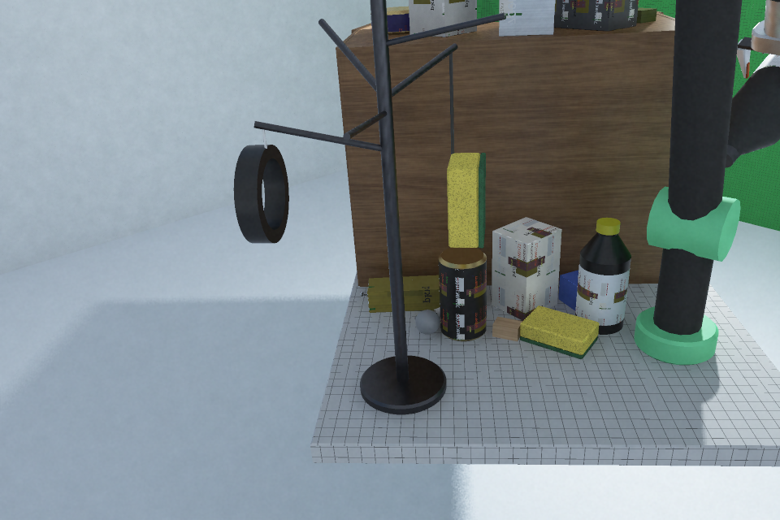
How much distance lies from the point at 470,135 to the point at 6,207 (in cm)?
323.6

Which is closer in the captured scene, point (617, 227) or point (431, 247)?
point (617, 227)

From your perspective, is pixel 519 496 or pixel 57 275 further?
pixel 57 275

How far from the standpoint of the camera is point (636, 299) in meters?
0.97

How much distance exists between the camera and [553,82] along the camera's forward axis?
0.89m

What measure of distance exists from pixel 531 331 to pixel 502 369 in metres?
0.08

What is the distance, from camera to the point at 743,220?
11.290 ft

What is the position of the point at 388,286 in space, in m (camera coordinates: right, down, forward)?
(-0.002, 0.041, 0.977)

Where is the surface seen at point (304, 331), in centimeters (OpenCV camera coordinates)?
(-36.7, 30.8, 271.5)

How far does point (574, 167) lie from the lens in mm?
938

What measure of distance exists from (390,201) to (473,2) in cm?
42.6

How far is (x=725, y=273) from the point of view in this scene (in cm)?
294.4

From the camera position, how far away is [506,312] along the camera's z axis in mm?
956

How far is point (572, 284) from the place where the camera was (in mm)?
941

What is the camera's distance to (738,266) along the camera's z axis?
9.817 feet

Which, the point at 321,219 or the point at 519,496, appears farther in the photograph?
the point at 321,219

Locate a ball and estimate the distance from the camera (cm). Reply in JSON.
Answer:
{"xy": [427, 322], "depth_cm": 89.7}

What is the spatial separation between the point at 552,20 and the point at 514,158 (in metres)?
0.20
